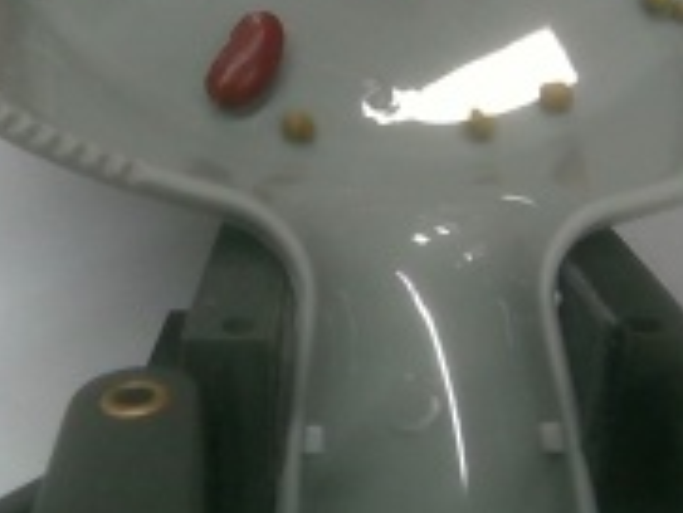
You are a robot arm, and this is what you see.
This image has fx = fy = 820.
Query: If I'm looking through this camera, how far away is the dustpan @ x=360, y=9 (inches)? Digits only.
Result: 4.8
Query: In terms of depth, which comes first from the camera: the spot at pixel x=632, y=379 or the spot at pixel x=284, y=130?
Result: spot at pixel x=632, y=379
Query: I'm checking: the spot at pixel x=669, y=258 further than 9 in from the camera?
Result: no
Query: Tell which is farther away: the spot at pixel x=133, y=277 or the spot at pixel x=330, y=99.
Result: spot at pixel x=133, y=277
